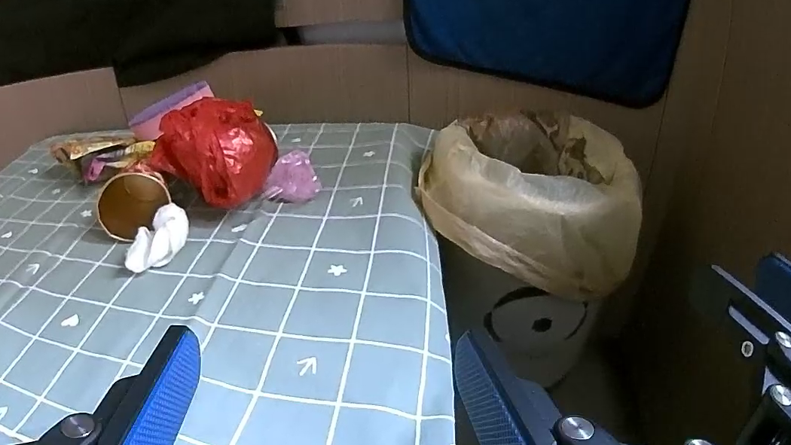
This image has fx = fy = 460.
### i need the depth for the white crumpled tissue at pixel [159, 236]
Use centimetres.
Roughly 37.0cm

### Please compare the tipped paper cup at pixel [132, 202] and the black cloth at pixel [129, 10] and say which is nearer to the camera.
The tipped paper cup

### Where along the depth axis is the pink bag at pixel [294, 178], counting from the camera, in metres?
Roughly 0.435m

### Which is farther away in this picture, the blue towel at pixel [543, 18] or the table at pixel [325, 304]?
The blue towel

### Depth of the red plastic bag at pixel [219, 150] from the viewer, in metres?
Roughly 0.389m

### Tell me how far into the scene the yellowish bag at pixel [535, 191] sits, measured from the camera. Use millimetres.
Roughly 381mm

